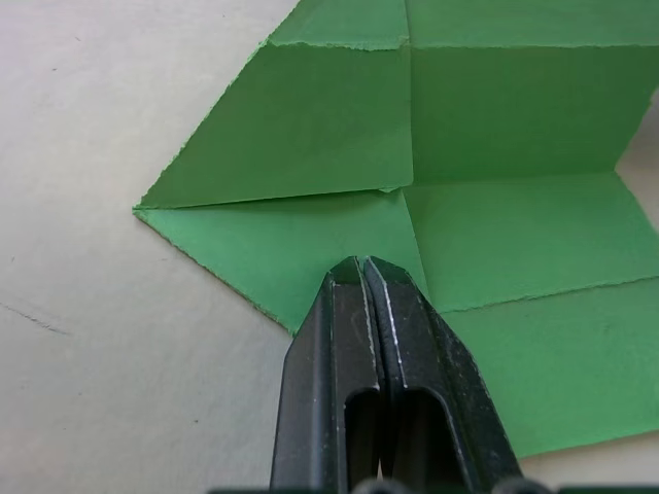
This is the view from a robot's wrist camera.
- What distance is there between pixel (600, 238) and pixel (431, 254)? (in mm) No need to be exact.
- 55 mm
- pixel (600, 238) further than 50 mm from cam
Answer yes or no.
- yes
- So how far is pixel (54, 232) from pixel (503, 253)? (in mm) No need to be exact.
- 119 mm
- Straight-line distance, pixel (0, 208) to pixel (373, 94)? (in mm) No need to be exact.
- 99 mm
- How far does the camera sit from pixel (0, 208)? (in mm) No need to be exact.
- 103 mm
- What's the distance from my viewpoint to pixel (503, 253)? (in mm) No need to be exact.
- 112 mm
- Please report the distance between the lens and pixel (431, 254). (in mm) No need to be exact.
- 109 mm
